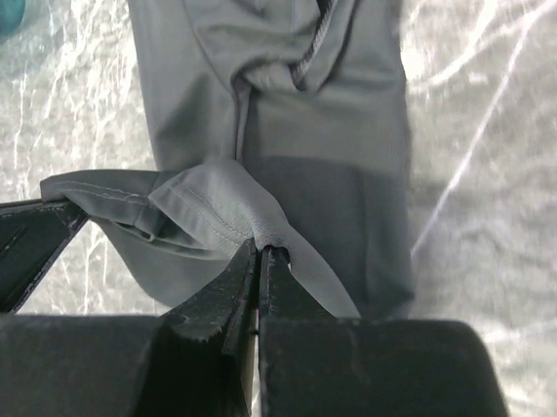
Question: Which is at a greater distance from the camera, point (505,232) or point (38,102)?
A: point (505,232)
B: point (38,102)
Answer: B

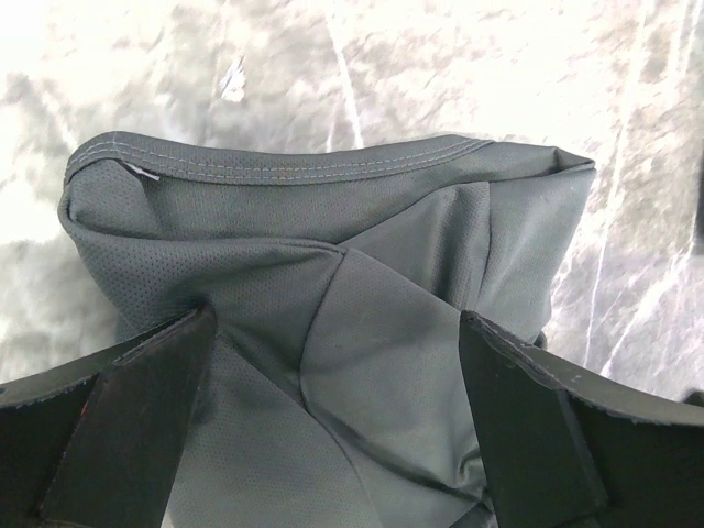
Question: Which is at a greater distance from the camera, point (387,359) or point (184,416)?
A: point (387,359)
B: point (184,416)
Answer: A

